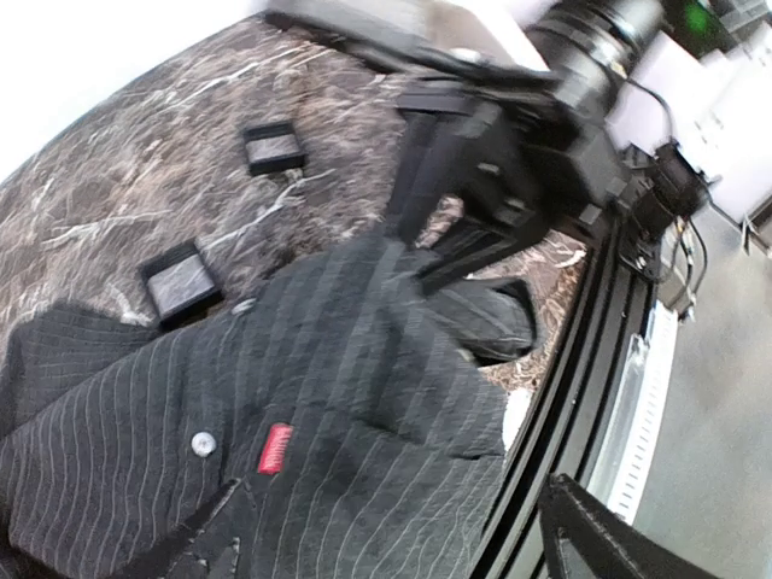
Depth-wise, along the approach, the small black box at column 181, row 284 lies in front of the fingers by 11 in.
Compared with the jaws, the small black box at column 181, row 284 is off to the left.
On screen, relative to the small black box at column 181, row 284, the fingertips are lower.
